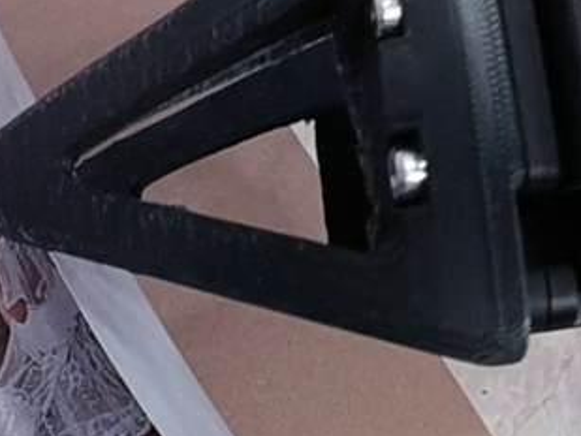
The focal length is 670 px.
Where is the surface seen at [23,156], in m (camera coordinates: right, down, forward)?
(-0.044, -0.011, 0.103)

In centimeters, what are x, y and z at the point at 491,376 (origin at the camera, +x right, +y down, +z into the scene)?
(11.6, 9.1, 36.3)

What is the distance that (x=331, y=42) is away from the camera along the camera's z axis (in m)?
0.097

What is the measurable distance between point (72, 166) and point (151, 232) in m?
0.019

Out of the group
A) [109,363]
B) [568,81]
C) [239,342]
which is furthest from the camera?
[239,342]

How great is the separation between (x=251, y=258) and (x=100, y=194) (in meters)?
0.026

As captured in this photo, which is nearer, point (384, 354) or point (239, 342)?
point (239, 342)

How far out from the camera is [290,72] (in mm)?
100

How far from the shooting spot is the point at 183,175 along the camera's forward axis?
0.322 metres

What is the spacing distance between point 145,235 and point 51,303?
184 mm

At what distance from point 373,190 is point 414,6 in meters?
0.025

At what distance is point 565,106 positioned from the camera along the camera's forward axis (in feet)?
0.240

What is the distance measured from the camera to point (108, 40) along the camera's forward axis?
343 mm

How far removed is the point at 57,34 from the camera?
1.075 ft

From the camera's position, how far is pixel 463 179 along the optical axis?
76 millimetres

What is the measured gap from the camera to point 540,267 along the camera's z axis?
87mm

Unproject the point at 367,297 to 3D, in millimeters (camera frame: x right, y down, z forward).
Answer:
(10, 10, 84)

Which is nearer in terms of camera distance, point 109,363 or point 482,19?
point 482,19

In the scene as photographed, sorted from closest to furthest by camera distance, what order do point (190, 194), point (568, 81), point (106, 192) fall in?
1. point (568, 81)
2. point (106, 192)
3. point (190, 194)

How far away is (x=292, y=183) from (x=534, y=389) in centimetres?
19.2

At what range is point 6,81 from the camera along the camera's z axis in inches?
11.79

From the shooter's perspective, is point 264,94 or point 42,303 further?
point 42,303
